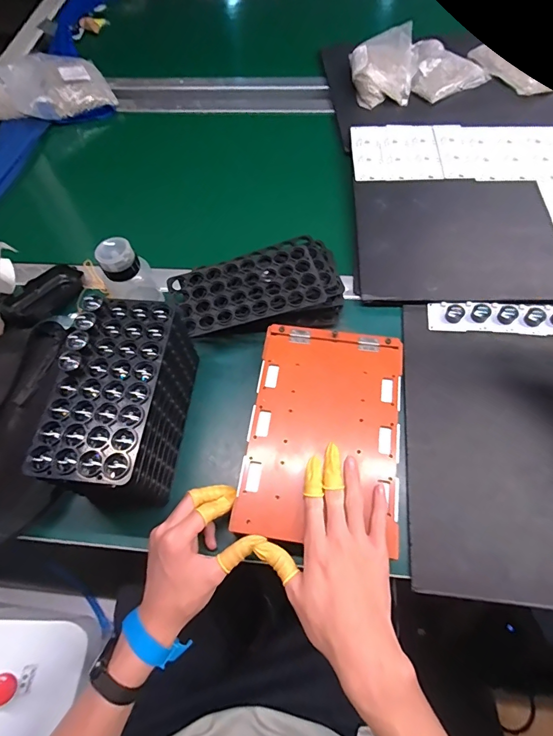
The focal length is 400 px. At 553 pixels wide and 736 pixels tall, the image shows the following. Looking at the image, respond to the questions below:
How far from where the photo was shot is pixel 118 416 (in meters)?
0.376

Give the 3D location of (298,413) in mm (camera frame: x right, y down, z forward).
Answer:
(25, 51, 451)

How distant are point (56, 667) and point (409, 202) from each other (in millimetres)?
793

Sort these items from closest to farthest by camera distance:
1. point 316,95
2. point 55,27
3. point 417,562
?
point 417,562 < point 316,95 < point 55,27

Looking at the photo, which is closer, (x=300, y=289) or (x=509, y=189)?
(x=300, y=289)

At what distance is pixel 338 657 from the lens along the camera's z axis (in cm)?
31.8

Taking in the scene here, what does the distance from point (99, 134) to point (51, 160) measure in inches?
5.18

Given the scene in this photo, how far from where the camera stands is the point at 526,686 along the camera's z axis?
0.782 m

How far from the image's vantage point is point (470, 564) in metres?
0.406

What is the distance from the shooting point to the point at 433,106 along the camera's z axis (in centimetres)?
73.1

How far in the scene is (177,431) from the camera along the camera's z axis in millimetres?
476

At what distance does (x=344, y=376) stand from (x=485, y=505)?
0.678 ft

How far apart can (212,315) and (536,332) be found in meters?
0.422

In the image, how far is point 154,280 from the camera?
580 mm

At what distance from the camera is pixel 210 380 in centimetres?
52.4

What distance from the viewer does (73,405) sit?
383 mm

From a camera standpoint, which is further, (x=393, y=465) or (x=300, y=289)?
(x=300, y=289)

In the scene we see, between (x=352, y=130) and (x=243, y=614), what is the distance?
78.9cm

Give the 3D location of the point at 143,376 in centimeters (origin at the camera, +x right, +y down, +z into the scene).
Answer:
(-13.3, 0.8, 39.6)

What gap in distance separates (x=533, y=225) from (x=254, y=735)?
0.752 m

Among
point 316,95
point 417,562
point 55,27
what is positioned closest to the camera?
point 417,562

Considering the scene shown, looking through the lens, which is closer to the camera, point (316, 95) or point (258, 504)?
point (258, 504)

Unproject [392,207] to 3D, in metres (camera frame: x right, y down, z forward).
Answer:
(0.183, -0.252, 0.625)
